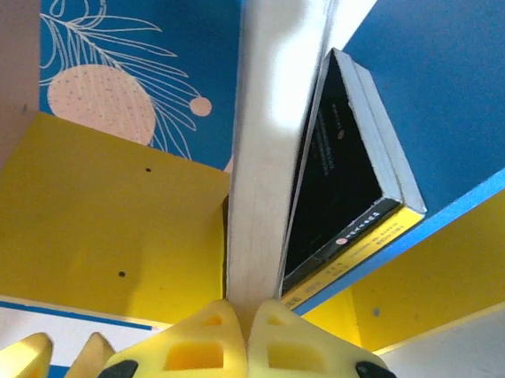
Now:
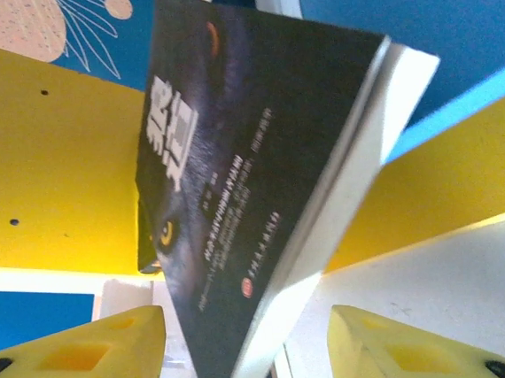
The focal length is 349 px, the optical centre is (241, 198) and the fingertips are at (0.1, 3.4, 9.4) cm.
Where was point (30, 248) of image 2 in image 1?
[133, 298]
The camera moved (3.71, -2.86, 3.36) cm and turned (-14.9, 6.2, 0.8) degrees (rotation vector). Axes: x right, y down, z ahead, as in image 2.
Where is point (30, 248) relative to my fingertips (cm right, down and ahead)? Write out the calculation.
Match in image 1: (133, 298)
Lens distortion: small
With the camera's turn undone = (133, 298) rotated by (14.9, -6.2, -0.8) degrees = (96, 208)
Shift in x = 96 − 30 = 66 px
Pixels from centre = 96 − 241 = -145 px
Depth = (focal length × move right − pixels from centre × move ahead) / shift = (349 × 3.71 − (-145) × 3.36) / 66 = (1294.79 − (-487.2)) / 66 = 1781.99 / 66 = 27.0 cm
Right of the camera ≈ -16.5 cm
Down from the camera ≈ 3.9 cm
Offset = (right, down, depth) − fingertips = (-16.5, 3.9, 27.0) − (0.1, 3.4, 9.4) = (-16.6, 0.5, 17.6) cm
Would the fingertips close on that exact spot? no
